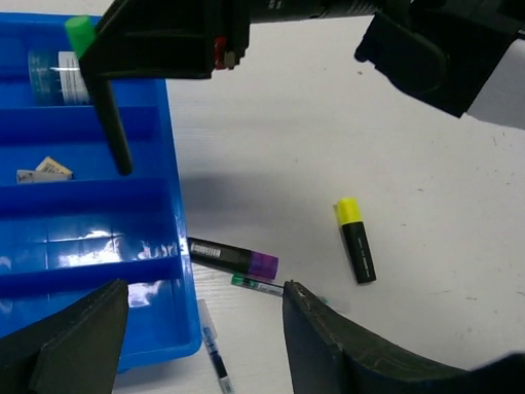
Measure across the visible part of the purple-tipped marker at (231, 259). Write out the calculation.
Real span ~ 2.9 cm
Endpoints: (228, 272), (235, 246)
Span in the image = sqrt((235 - 228)**2 + (272 - 246)**2) = 27 px
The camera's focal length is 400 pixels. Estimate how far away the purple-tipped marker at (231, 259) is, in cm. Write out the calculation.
Depth = focal length * real span / span in the image = 400 * 2.9 / 27 = 43.0 cm
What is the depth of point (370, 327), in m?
0.471
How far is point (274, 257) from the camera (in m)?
0.454
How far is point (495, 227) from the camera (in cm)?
55.1
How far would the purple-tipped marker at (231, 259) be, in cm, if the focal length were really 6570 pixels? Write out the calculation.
Depth = focal length * real span / span in the image = 6570 * 2.9 / 27 = 705.7 cm
